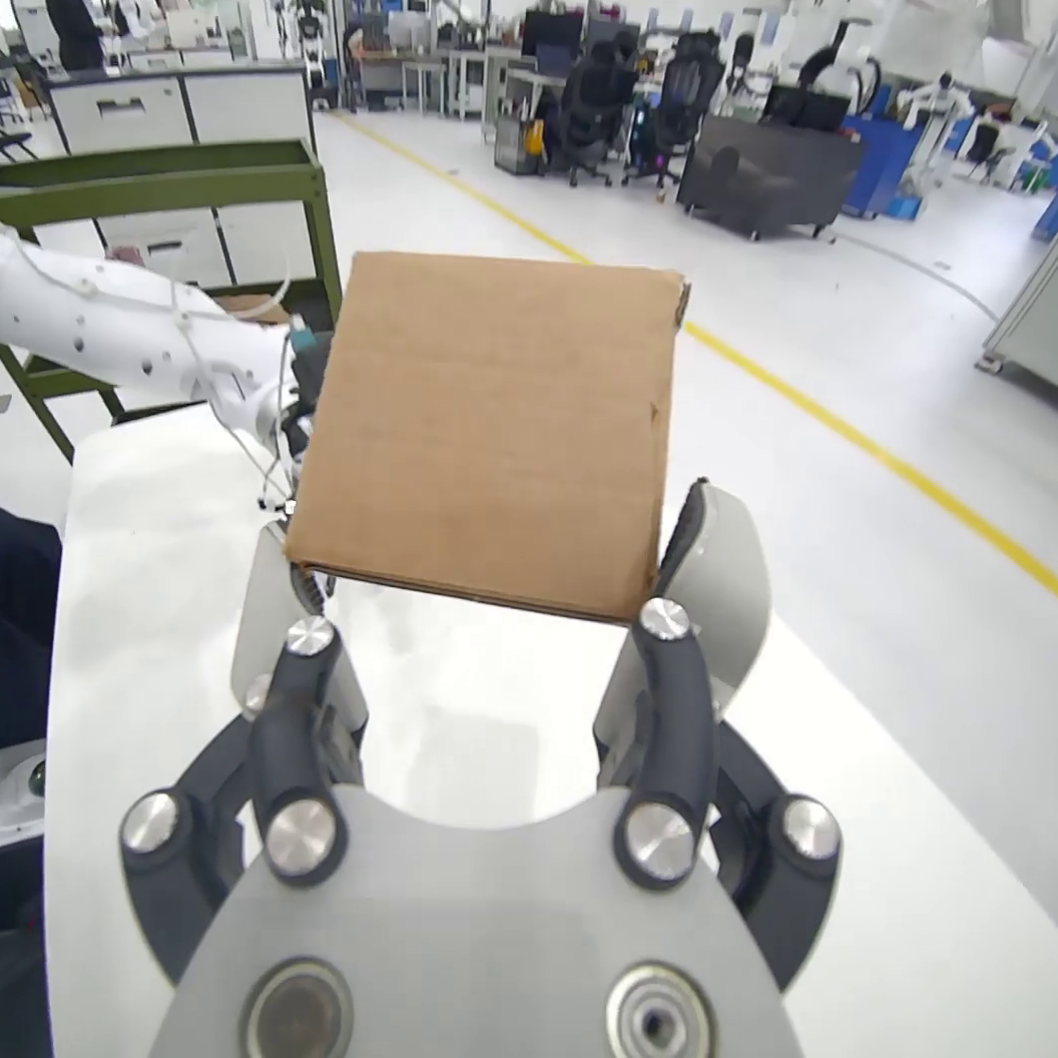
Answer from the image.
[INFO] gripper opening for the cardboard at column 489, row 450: 8.1 cm
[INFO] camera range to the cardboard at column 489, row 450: 10.7 cm
